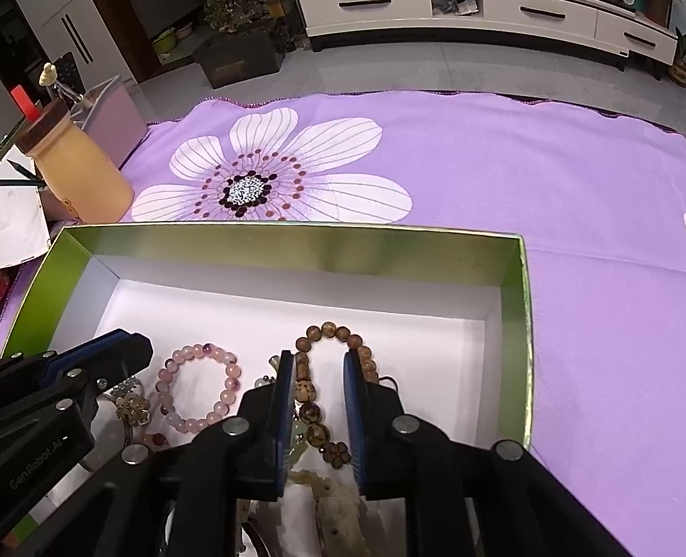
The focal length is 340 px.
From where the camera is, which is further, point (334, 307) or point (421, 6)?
point (421, 6)

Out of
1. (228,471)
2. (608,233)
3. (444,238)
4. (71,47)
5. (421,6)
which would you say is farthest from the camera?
(71,47)

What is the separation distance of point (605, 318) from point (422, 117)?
0.225 meters

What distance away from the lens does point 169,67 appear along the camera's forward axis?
6.303 ft

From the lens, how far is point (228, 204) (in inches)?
10.36

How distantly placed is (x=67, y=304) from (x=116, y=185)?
14.7cm

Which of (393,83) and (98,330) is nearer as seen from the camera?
(98,330)

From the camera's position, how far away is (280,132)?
0.998 ft

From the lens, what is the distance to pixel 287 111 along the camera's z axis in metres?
0.322

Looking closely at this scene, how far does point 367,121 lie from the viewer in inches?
11.36

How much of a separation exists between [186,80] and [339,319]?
6.952 ft

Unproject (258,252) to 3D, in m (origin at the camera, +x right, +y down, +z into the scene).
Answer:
(-0.040, -0.012, 0.156)

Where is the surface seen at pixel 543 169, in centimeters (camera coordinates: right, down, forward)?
(15.9, -8.4, 22.5)

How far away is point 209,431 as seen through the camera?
74 millimetres

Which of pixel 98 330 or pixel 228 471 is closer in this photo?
pixel 228 471

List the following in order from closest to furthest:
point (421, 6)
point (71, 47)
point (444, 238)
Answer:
point (444, 238), point (421, 6), point (71, 47)

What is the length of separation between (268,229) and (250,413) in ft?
0.257

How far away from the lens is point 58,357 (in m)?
0.117

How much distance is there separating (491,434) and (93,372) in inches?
6.56

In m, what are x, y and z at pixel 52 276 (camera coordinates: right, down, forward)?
(-0.201, -0.001, 0.173)

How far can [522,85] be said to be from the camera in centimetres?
105.6

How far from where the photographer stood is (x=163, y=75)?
185.8 cm

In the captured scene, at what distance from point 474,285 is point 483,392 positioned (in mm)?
51
